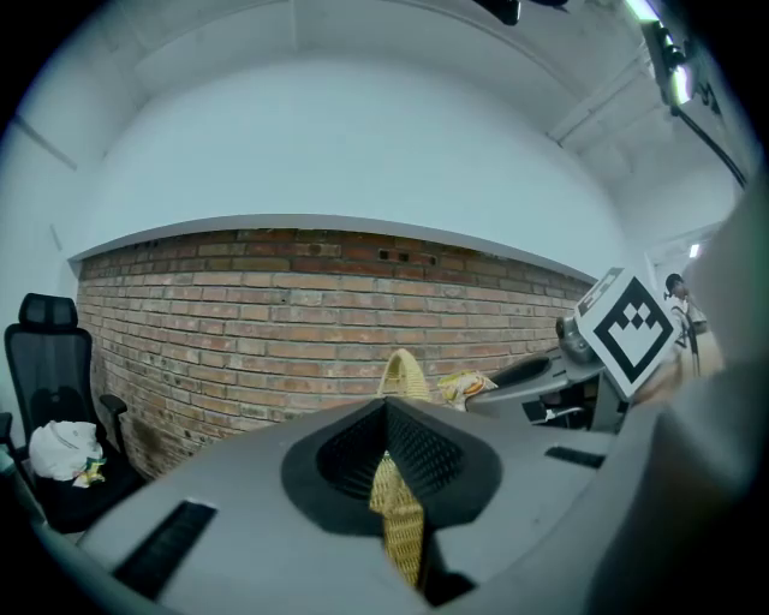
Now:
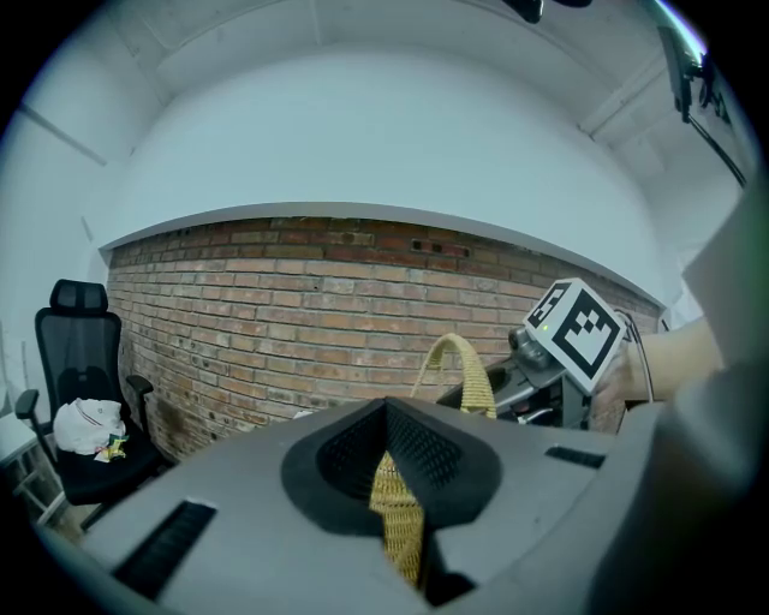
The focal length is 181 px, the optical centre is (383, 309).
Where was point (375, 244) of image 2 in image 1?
[342, 255]
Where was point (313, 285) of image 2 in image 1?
[280, 297]
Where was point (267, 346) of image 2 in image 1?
[237, 361]
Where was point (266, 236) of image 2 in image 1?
[232, 248]
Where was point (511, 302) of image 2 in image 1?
[479, 306]
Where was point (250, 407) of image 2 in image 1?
[224, 424]
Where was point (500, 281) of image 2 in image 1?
[467, 287]
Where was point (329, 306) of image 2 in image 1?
[298, 319]
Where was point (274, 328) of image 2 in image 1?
[243, 343]
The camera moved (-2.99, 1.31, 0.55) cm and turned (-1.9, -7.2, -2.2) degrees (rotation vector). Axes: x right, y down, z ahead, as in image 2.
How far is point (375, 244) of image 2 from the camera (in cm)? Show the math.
Match in image 1: (342, 255)
Lens distortion: small
Corrected for the turn = (342, 255) rotated by (1.9, 7.2, 2.2) degrees = (367, 248)
Shift in x = 367 - 375 = -8 px, too small to triangulate
Depth by eye: about 61.8 cm
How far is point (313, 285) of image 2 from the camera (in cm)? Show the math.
Match in image 1: (280, 297)
Lens distortion: too large to triangulate
Depth by eye: about 59.9 cm
